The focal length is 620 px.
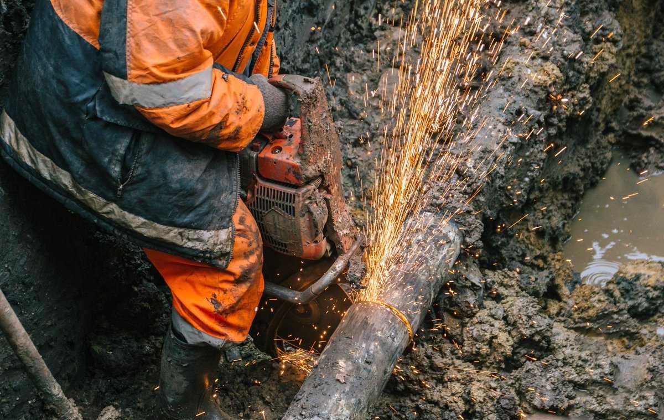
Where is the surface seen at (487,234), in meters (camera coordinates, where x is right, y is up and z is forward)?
(1.03, -0.16, 4.13)

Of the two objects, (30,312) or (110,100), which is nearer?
(110,100)

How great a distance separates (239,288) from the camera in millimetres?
2771

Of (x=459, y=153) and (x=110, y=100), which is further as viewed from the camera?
(x=459, y=153)

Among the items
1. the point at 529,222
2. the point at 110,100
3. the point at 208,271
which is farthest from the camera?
the point at 529,222

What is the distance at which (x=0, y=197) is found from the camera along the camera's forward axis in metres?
2.74

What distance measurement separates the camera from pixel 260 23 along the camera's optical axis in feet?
8.49

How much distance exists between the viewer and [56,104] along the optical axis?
7.82 feet

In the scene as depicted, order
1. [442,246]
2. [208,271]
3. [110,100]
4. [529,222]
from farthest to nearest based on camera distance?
[529,222], [442,246], [208,271], [110,100]

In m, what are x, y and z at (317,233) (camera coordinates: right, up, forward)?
(-0.06, -0.11, 2.86)

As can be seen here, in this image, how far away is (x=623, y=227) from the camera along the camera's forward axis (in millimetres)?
4441

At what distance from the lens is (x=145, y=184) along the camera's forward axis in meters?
2.45

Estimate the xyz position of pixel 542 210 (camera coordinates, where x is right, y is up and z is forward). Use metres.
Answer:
(1.51, 0.00, 4.46)

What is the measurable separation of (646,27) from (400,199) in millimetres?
3042

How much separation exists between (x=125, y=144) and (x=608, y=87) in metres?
3.99

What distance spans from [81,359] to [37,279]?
684 millimetres

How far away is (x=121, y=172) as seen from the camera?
2.42 meters

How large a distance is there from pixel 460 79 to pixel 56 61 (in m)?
3.17

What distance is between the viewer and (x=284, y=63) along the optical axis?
4.33 meters

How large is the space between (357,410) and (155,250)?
112 centimetres

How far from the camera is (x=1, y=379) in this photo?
288cm

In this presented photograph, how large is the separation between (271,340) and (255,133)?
1594mm

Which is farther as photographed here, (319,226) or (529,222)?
(529,222)
